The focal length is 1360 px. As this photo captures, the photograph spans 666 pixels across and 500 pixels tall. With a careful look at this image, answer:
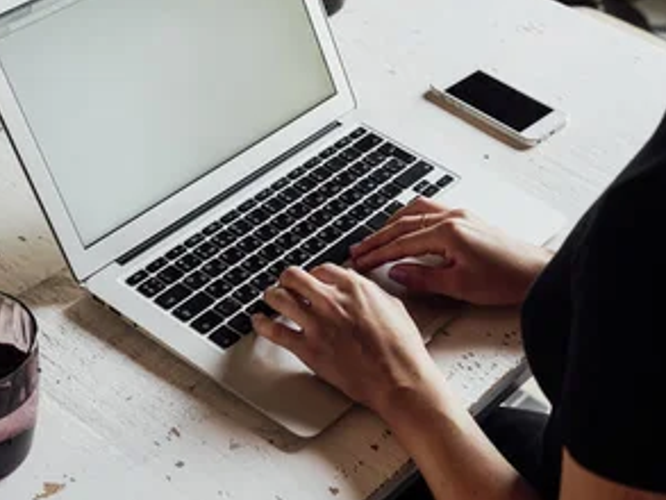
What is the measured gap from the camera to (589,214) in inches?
32.6

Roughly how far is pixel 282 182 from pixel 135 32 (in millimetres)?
190

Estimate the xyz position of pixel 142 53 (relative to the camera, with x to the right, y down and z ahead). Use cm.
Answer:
(-16, -16, 114)

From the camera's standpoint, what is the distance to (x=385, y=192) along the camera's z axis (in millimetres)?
1231

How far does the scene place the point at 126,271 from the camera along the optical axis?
3.66 feet

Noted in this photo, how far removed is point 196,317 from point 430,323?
0.19 m

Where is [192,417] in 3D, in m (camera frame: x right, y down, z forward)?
(-0.10, 0.12, 1.02)

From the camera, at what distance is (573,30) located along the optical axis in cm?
147

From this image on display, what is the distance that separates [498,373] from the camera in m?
1.07

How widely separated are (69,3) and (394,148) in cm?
34

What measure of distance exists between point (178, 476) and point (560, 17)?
76 cm

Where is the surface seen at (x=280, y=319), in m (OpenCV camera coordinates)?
(-0.04, 0.05, 1.08)

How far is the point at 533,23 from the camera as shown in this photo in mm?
1477

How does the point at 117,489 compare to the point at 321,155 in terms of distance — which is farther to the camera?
the point at 321,155

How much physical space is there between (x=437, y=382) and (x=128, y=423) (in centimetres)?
23

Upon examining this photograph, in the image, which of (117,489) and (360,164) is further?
(360,164)

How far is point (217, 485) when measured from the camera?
966 millimetres

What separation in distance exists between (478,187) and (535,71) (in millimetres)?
221

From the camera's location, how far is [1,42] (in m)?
1.04

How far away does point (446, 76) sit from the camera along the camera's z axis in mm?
1389
